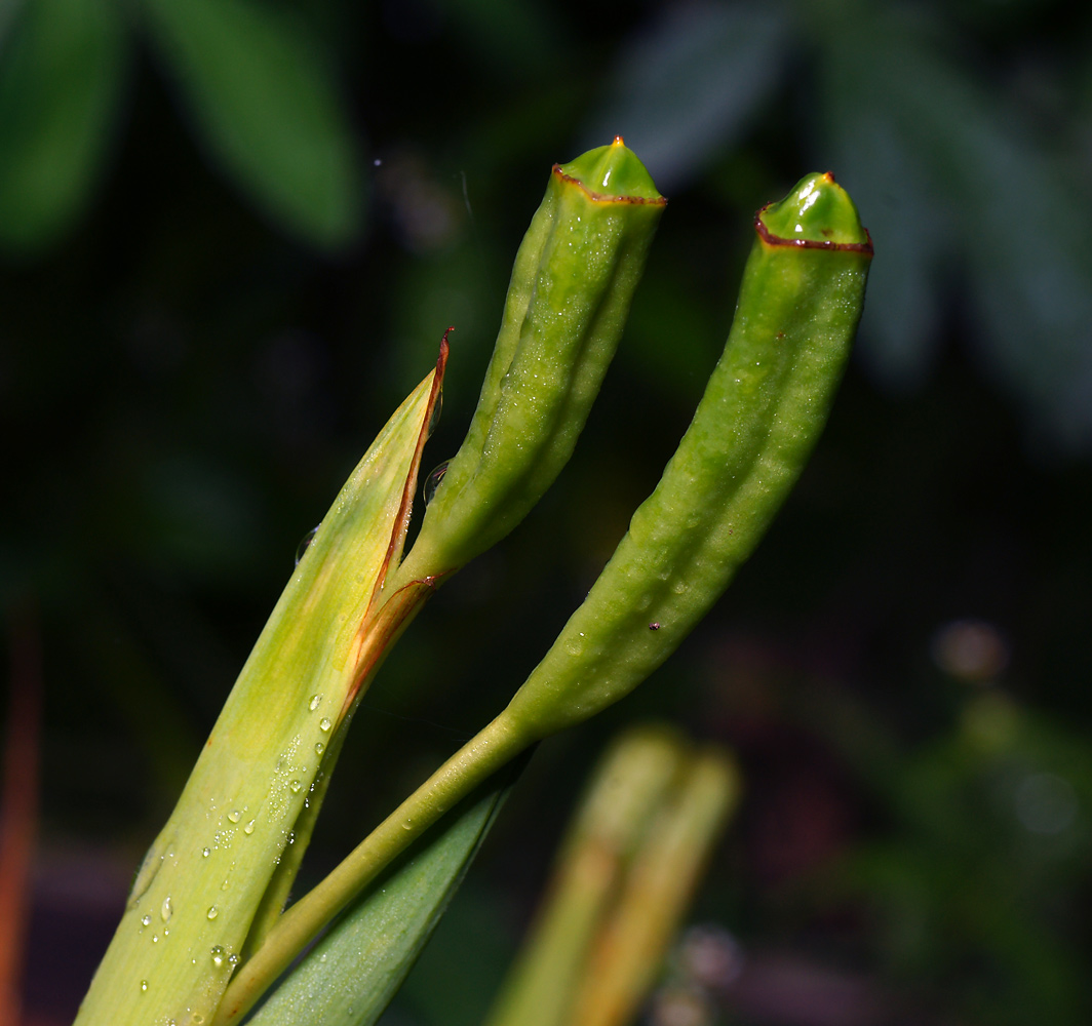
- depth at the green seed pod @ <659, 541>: 4.0 inches
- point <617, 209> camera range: 3.9 inches
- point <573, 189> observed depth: 3.9 inches
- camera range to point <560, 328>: 4.0 inches
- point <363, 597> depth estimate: 4.5 inches
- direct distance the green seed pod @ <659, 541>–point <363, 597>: 0.9 inches
